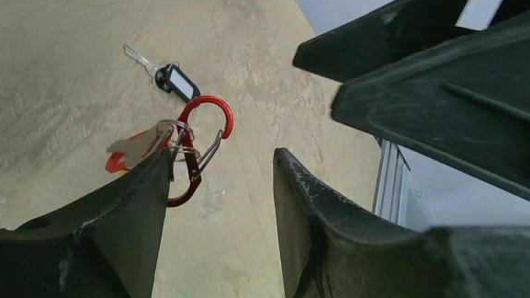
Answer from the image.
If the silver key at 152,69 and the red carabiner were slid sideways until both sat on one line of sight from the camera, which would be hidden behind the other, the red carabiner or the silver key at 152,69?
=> the silver key
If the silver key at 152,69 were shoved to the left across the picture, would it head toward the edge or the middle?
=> the edge
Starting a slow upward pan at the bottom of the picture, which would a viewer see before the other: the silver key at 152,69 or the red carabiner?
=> the red carabiner
